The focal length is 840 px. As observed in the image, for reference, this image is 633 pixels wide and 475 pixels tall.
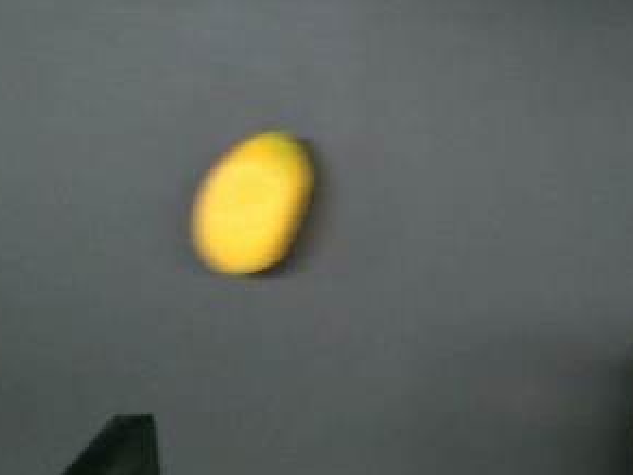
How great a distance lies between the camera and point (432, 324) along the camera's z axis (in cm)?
51.1

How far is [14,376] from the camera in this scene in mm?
557

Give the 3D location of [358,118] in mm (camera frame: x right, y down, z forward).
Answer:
(26, -72, 506)

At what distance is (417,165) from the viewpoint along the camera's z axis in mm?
503

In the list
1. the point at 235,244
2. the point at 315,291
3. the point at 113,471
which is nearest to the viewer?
the point at 113,471

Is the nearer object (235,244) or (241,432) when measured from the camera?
(235,244)

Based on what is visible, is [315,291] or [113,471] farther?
[315,291]

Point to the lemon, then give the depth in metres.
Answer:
(252, 202), 0.479 metres

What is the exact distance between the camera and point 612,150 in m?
0.482

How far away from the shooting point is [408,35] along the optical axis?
496 millimetres

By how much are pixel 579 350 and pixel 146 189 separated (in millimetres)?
279

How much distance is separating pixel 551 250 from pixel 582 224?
0.024 metres

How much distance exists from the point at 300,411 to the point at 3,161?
235 mm

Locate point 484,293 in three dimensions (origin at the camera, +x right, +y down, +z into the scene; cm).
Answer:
(10.2, 3.4, 50.4)

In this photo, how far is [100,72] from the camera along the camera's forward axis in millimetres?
529

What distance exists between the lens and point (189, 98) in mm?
522

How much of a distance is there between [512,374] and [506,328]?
0.028 metres

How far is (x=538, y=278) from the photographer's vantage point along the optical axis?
0.497 m
